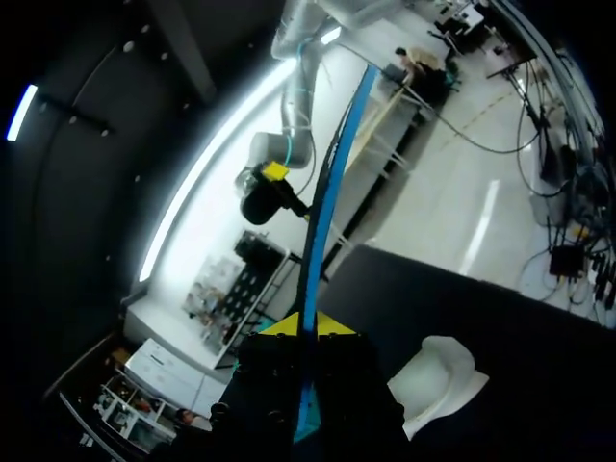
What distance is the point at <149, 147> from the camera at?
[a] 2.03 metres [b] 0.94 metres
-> a
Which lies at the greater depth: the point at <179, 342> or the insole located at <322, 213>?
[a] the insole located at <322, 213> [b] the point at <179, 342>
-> b
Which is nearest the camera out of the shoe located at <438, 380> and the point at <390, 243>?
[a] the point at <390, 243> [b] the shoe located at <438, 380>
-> b
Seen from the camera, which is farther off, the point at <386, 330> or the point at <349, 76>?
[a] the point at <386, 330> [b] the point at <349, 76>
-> b
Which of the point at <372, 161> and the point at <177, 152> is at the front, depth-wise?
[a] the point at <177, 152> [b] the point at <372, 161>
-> a
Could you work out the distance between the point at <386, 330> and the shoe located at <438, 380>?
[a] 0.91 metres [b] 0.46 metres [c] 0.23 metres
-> c
